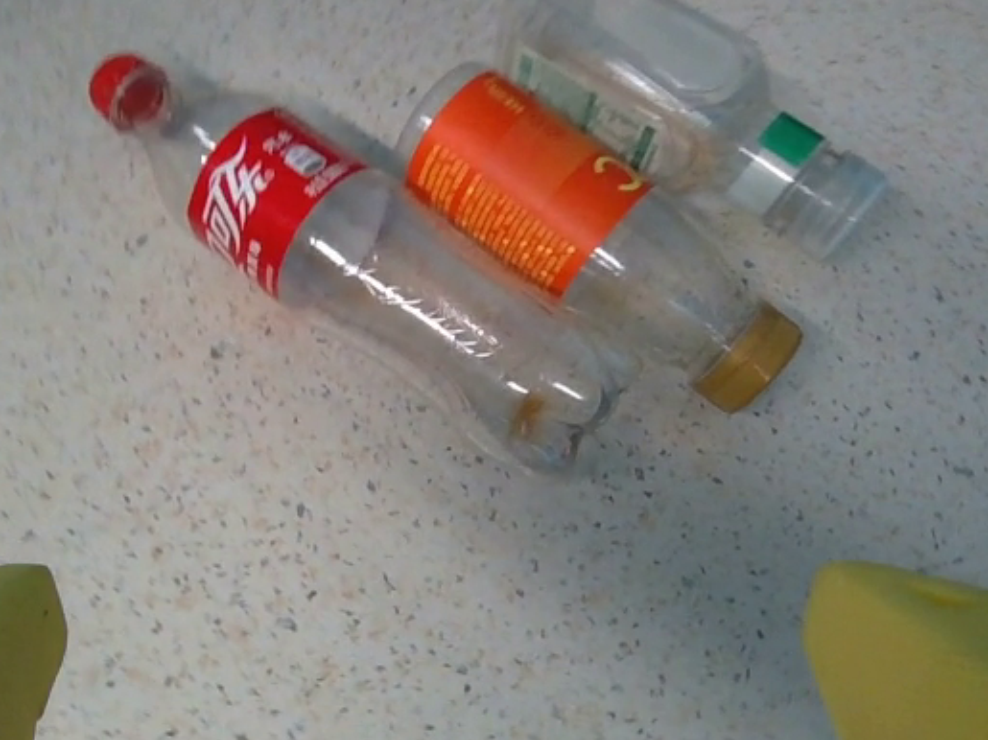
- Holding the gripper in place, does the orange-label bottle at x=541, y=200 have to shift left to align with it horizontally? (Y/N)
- Y
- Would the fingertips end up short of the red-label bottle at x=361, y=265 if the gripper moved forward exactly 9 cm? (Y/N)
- Y
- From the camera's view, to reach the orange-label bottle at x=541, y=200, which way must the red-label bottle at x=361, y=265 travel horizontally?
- right
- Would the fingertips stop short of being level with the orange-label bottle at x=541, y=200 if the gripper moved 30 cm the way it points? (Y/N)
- N
